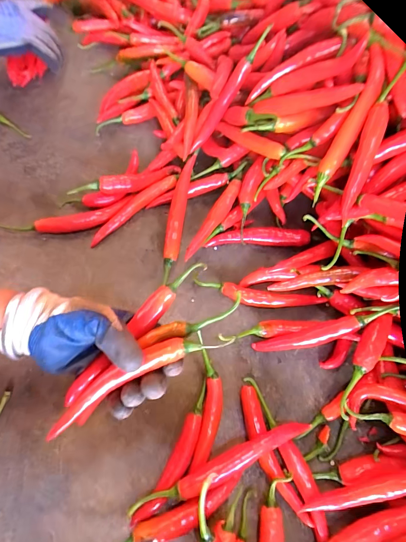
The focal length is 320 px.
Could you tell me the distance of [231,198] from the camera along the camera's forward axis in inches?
15.88

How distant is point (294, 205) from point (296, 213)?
1.2 cm

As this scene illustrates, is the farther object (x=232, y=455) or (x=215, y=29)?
(x=215, y=29)

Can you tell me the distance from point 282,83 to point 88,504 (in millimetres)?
481

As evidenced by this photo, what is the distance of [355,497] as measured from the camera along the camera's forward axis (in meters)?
0.281

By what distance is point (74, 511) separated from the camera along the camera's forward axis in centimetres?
29.9

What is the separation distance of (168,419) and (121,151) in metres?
0.373

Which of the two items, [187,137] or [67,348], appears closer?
[67,348]

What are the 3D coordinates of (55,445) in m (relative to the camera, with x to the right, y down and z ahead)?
(-0.150, 0.177, 0.320)

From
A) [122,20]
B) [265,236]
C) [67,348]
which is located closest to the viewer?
[67,348]

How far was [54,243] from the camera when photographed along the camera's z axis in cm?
41.1

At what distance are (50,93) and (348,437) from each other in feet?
2.144

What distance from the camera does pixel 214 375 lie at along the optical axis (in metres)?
0.332

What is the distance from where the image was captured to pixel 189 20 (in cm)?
48.4

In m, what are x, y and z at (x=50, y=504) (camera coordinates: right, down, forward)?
(-0.146, 0.224, 0.302)

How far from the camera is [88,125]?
475mm

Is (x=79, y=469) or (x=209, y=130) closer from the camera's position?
(x=79, y=469)

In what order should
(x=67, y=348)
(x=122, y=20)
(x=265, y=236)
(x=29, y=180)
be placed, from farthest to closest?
(x=122, y=20), (x=29, y=180), (x=265, y=236), (x=67, y=348)

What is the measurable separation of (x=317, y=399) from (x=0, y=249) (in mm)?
422

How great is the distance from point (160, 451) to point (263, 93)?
41.1cm

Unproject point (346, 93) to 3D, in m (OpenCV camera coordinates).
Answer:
(0.143, -0.177, 0.314)

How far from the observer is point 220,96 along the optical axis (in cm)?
38.6

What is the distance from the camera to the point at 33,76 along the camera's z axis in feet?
1.635
